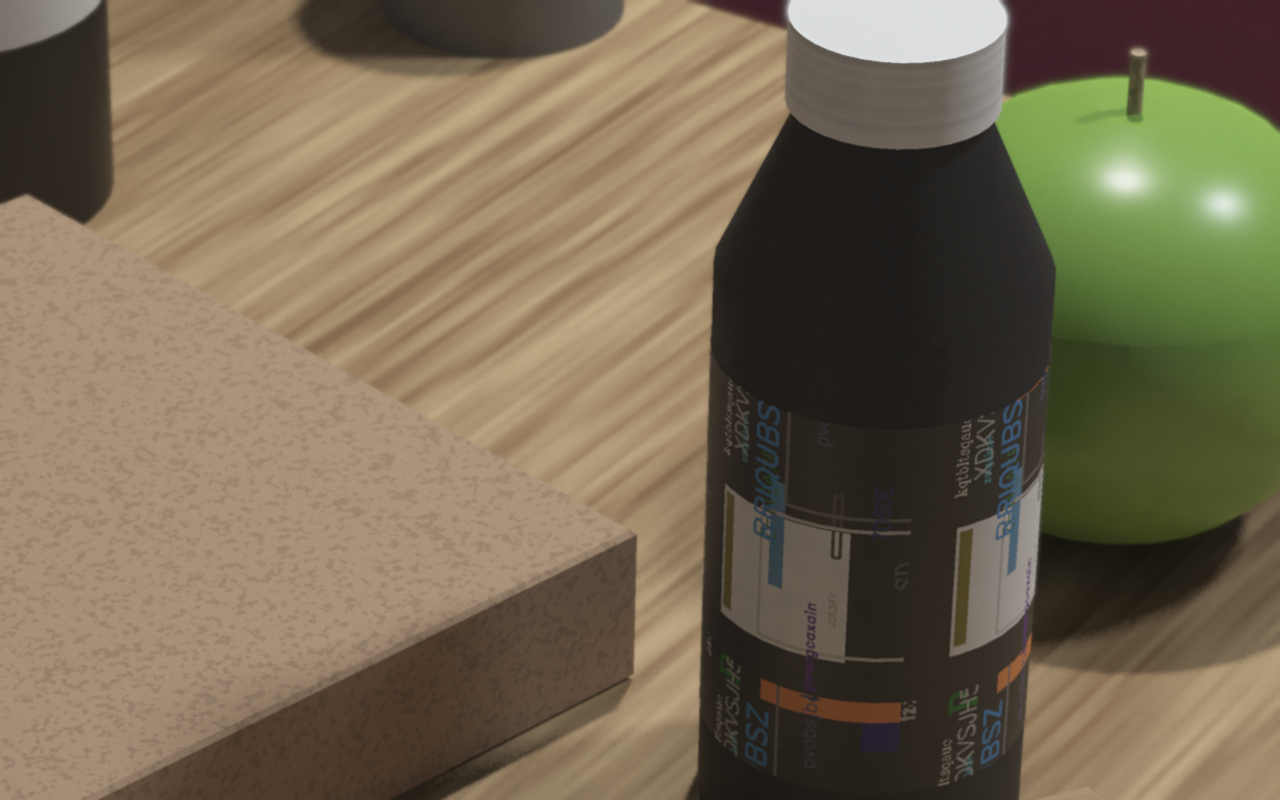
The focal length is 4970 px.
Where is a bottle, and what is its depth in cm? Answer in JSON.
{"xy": [876, 425], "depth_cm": 68.3}
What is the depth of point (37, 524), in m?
0.751
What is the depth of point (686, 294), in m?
0.873
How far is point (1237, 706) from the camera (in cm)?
76.3
